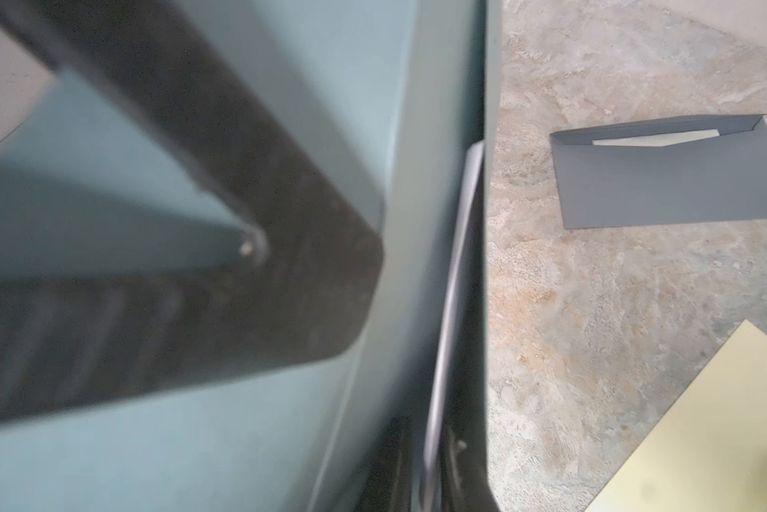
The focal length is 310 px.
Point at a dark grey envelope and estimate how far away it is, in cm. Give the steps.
Position in the image: (709, 180)
Endpoints: (672, 118), (678, 222)
Apparent span = √((678 - 672)² + (222 - 118)²) = 104 px
Real span ≈ 11.3 cm
Distance = focal length · real span / apparent span = 310 · 11.3 / 104 = 33.7 cm
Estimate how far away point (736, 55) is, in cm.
36.7
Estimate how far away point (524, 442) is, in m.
0.270
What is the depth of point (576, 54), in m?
0.394
